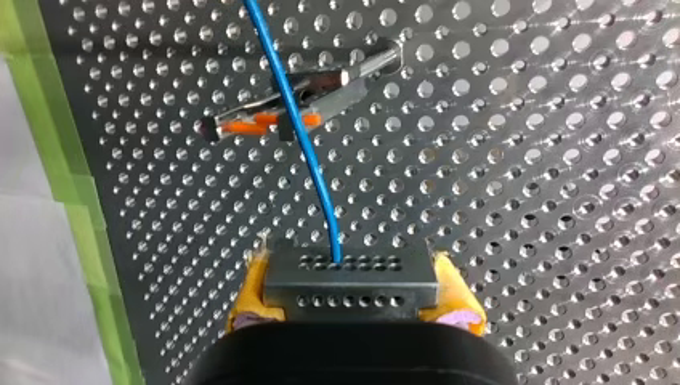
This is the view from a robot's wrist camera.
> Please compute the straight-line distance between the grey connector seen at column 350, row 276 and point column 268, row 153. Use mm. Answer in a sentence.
The distance from the grey connector seen at column 350, row 276 to point column 268, row 153 is 231 millimetres.
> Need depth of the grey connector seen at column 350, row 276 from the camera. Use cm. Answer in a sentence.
The estimated depth of the grey connector seen at column 350, row 276 from the camera is 11 centimetres.
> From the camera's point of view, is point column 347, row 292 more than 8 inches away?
No
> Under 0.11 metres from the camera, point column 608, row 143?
No
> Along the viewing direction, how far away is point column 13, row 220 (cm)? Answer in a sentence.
Point column 13, row 220 lies at roughly 45 centimetres from the camera.
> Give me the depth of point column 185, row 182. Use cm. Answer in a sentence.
The range from the camera to point column 185, row 182 is 37 centimetres.
